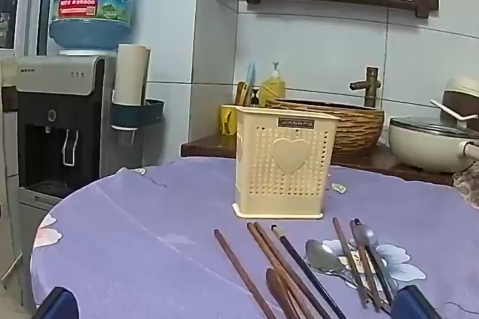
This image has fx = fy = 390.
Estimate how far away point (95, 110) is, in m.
0.993
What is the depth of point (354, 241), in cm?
49.2
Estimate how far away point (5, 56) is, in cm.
104.1
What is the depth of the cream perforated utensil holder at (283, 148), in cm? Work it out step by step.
Physical size ≈ 13.7 cm
Edge pixels: (236, 162), (328, 167)
Apparent size = sqrt((328 - 236)^2 + (167 - 162)^2) = 92 px
Depth = focal length * physical size / apparent size = 390 * 13.7 / 92 = 58.1 cm
